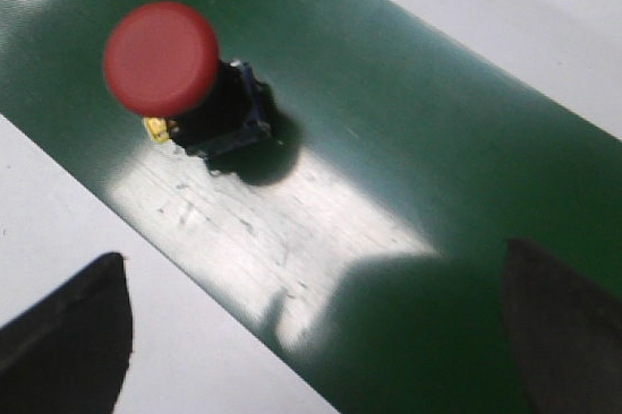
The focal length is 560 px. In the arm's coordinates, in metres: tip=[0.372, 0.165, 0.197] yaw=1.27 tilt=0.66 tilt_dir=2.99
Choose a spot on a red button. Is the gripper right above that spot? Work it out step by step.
Red button: at (161, 51)
Going straight down, the gripper lands at: (355, 298)
Offset right in the picture ~ -0.050 m
Offset up in the picture ~ 0.070 m
Picture right, in the arm's axes = (cos(yaw), sin(yaw)) = (cos(1.27), sin(1.27)) = (0.296, 0.955)
Picture up, in the arm's axes = (-sin(yaw), cos(yaw)) = (-0.955, 0.296)
Move = offset right * picture right + offset up * picture up = -0.050 * (0.296, 0.955) + 0.070 * (-0.955, 0.296) = (-0.082, -0.027) m
Target = tip + move = (0.372, 0.165) + (-0.082, -0.027) = (0.290, 0.138) m
Distance to move = sqrt((-0.082)**2 + (-0.027)**2) = 0.086 m
Lined up (within 0.02 m)? 0.086 >= 0.02, so no
